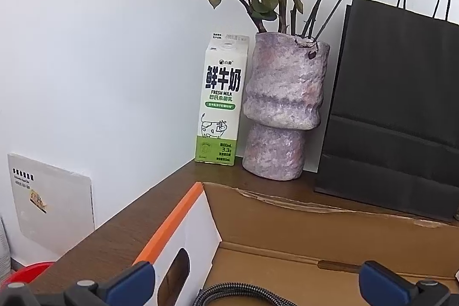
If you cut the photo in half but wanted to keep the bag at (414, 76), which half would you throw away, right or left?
left
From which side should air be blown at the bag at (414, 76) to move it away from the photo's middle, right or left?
left
